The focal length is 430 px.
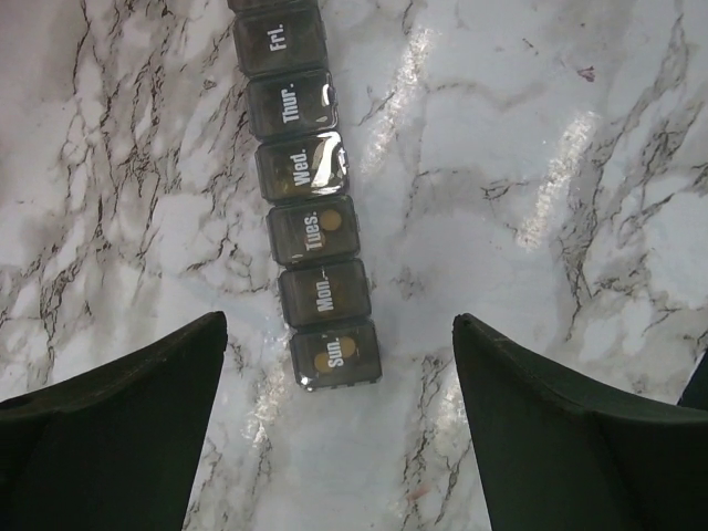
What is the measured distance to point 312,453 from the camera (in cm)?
22.1

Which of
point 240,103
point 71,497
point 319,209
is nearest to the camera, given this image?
point 71,497

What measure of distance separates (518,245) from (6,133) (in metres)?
0.269

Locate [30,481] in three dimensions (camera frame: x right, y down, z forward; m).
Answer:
(-0.048, 0.031, 0.063)

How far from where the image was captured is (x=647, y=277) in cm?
20.5

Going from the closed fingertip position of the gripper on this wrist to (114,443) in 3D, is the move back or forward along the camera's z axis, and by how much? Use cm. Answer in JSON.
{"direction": "back", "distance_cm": 6.5}

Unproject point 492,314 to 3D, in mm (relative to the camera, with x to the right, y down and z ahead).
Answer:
(66, 21, 211)

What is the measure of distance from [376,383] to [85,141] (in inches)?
7.66

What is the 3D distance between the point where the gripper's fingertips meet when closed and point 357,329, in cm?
4.6

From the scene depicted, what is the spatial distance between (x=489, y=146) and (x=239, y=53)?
0.405ft

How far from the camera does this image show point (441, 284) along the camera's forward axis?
0.212 m

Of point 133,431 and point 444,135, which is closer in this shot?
point 133,431

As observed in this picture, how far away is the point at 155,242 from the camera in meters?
0.222

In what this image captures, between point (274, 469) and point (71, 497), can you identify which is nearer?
point (71, 497)

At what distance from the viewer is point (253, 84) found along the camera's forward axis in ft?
0.634

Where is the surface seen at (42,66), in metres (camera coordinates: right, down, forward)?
(-0.163, -0.106, 0.222)

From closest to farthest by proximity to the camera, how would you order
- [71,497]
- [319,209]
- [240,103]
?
[71,497] → [319,209] → [240,103]

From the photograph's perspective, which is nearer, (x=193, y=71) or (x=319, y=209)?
(x=319, y=209)

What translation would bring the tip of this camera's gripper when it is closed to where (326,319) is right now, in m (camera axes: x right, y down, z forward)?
(-0.007, 0.003, 0.045)

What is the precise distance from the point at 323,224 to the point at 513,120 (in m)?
0.104

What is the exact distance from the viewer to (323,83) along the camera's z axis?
7.52 inches

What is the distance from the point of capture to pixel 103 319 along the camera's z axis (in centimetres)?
22.6

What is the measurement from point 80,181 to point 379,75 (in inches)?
6.43

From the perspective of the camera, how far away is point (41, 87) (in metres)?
0.222

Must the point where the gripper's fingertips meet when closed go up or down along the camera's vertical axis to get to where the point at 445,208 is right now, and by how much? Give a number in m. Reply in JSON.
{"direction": "up", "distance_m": 0.049}

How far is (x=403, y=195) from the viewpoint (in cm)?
21.2
